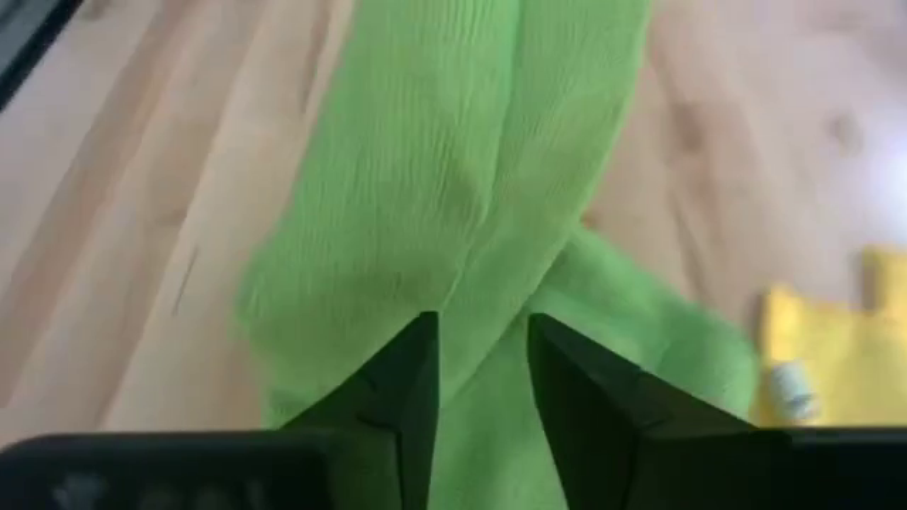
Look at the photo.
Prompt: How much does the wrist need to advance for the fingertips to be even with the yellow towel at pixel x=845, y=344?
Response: 4.4 cm or so.

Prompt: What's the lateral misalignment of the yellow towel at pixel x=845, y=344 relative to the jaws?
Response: For the yellow towel at pixel x=845, y=344: 12.8 cm right.

